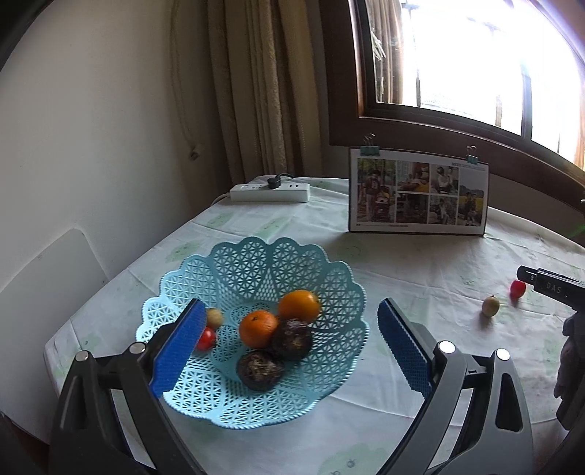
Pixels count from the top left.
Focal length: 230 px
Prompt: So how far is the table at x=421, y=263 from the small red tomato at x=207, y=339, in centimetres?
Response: 29.9 cm.

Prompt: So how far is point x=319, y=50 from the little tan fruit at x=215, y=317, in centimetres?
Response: 86.9 cm.

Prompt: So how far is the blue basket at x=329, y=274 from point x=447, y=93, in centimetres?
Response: 112.7 cm.

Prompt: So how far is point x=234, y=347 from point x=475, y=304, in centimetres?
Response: 30.0 cm.

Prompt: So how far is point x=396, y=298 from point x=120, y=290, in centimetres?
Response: 40.6 cm.

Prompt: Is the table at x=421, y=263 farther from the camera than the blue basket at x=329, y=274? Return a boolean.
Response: True

